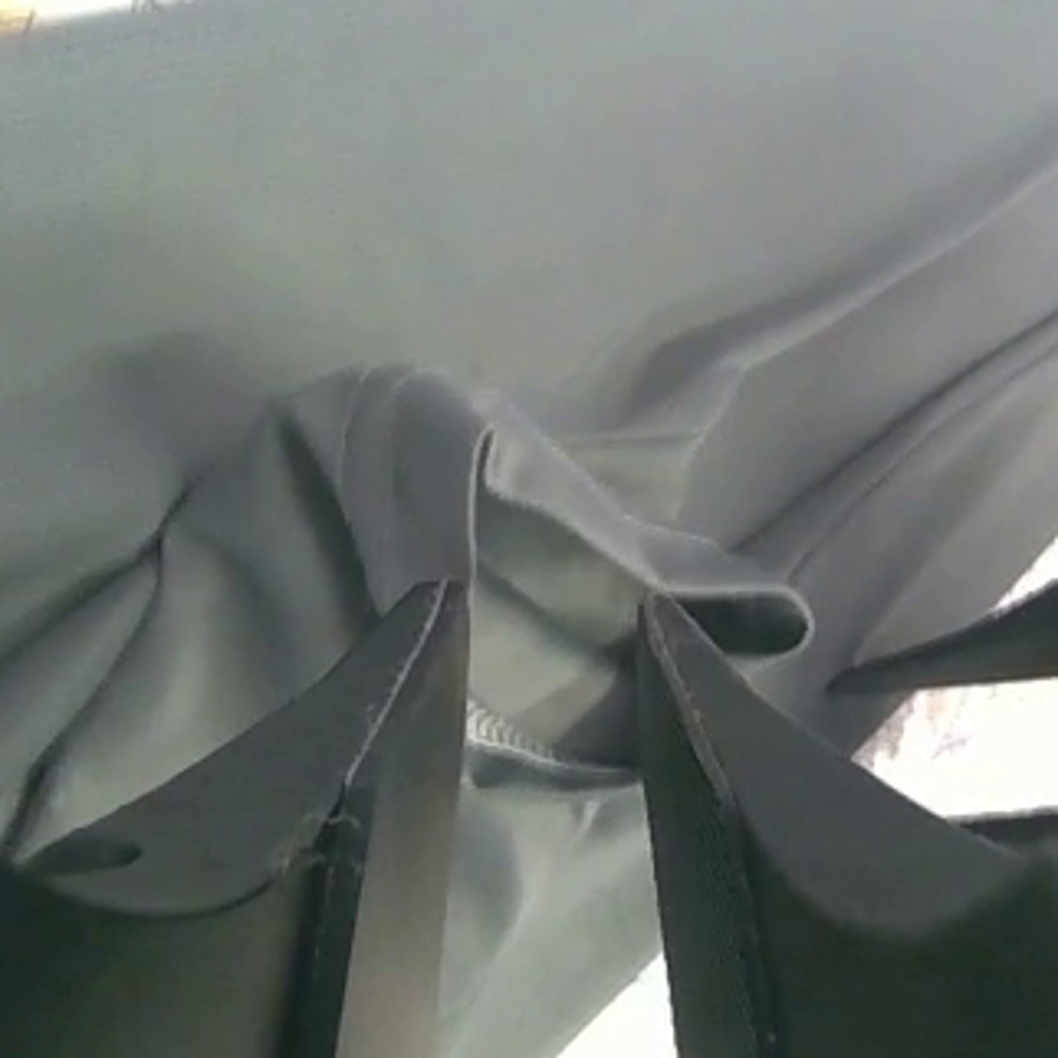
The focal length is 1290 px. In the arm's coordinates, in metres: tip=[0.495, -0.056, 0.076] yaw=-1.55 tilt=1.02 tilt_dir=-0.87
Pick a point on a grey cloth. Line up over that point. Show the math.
Grey cloth: pixel (11, 399)
Going straight down, the gripper lands at: (269, 520)
Error right in the image: about -0.030 m
Error up in the image: about 0.022 m
Image right, in the arm's axes = (cos(yaw), sin(yaw)) = (cos(-1.55), sin(-1.55)) = (0.021, -1.000)
Image up, in the arm's axes = (-sin(yaw), cos(yaw)) = (1.000, 0.021)
Move = error right * image right + error up * image up = -0.030 * (0.021, -1.000) + 0.022 * (1.000, 0.021) = (0.021, 0.030) m
New position = tip + move = (0.495, -0.056) + (0.021, 0.030) = (0.516, -0.026) m
Length of the move = sqrt(0.021^2 + 0.030^2) = 0.037 m
Lined up before moving (within 0.02 m)? 0.037 >= 0.02, so no
